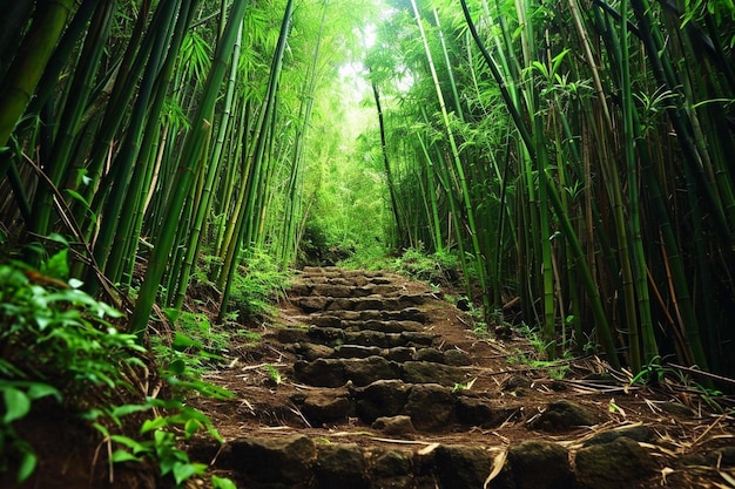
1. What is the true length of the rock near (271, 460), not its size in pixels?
0.31 metres.
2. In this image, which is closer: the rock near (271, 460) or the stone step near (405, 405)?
The rock.
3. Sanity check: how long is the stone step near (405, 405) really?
1.07 metres.
